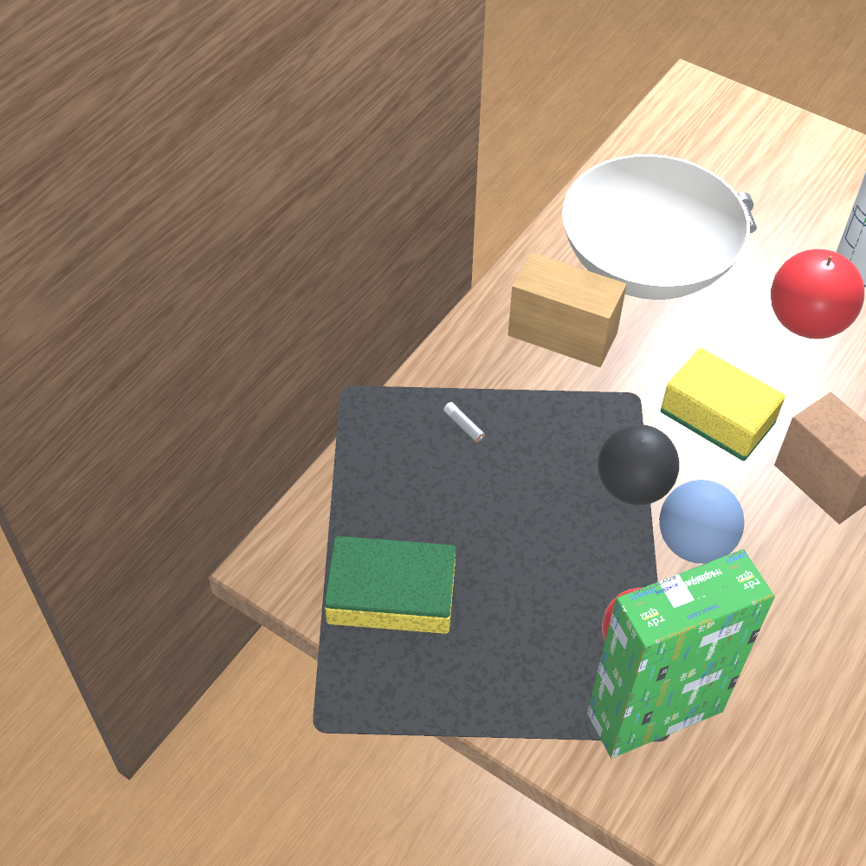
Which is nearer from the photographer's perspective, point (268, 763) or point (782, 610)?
point (782, 610)

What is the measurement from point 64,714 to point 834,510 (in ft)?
3.835

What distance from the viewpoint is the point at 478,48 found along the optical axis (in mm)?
1607

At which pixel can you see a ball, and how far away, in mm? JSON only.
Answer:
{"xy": [638, 464], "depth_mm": 1036}

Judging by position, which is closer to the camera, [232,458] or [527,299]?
[527,299]

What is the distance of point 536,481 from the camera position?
43.24 inches

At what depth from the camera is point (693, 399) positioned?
110.5cm

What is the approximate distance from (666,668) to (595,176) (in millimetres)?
563

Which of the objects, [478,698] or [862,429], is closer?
[478,698]

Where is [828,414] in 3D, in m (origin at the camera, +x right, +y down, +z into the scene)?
(0.323, -0.015, 1.059)

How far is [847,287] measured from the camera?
114.3 cm

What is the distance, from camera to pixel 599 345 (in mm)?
1153

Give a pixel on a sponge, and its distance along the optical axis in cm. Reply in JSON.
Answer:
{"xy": [390, 584], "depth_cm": 100.0}

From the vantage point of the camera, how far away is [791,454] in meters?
1.083

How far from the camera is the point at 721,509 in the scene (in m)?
1.008

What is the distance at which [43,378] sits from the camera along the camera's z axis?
1176 mm

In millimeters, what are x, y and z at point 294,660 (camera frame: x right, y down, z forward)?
(-198, 326, 1863)

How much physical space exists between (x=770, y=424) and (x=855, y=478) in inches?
4.35

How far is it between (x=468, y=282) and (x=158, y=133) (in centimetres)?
85.3
